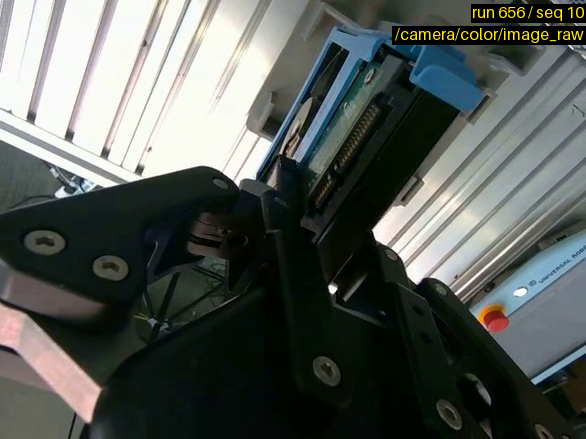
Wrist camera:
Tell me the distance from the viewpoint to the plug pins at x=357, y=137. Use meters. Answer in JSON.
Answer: {"answer_m": 0.113}
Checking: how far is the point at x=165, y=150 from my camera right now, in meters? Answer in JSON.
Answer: {"answer_m": 0.409}
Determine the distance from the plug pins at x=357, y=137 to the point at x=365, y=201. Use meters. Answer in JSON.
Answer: {"answer_m": 0.020}
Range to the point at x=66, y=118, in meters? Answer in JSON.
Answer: {"answer_m": 0.387}
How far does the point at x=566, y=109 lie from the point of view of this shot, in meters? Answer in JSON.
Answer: {"answer_m": 0.390}
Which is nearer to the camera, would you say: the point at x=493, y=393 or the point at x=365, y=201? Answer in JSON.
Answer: {"answer": "point at x=493, y=393"}
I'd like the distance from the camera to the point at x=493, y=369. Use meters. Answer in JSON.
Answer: {"answer_m": 0.095}
